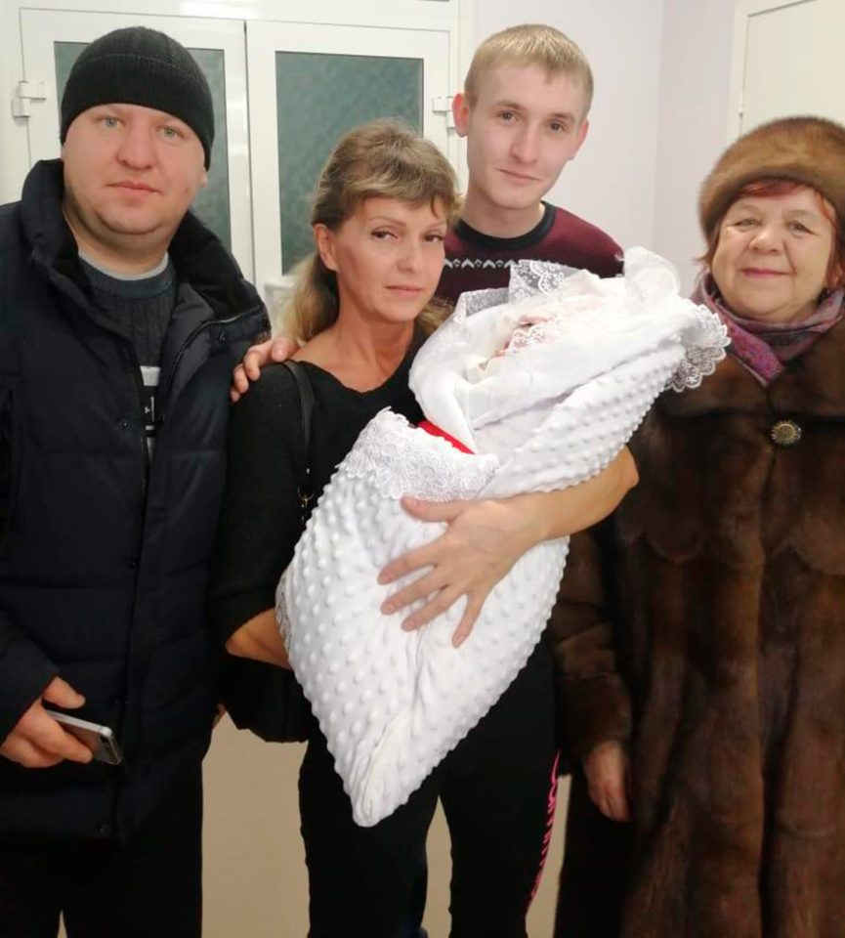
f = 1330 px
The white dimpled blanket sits 5 feet from the camera.
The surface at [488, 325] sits 5 feet from the camera.
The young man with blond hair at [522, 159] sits 6 feet from the camera.
